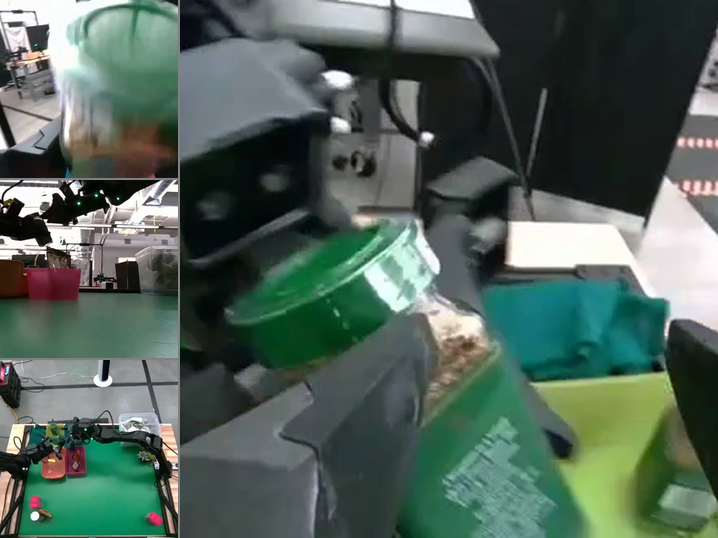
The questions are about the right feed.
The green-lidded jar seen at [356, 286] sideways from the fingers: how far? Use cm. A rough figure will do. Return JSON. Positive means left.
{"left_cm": 4}
